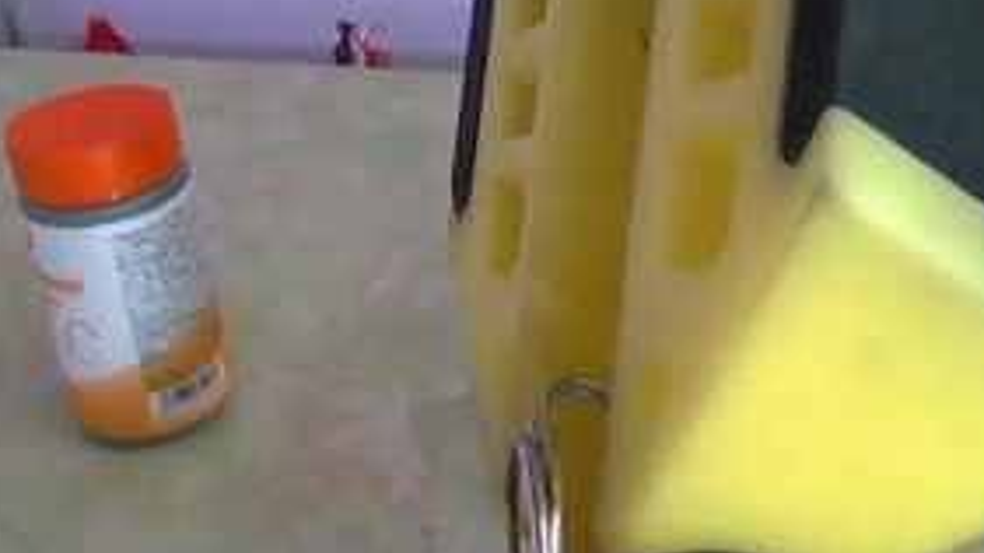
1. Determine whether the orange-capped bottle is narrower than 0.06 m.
yes
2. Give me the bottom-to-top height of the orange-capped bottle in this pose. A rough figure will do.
0.11 m
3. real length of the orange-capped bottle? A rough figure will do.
0.11 m
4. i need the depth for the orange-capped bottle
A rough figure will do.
0.41 m
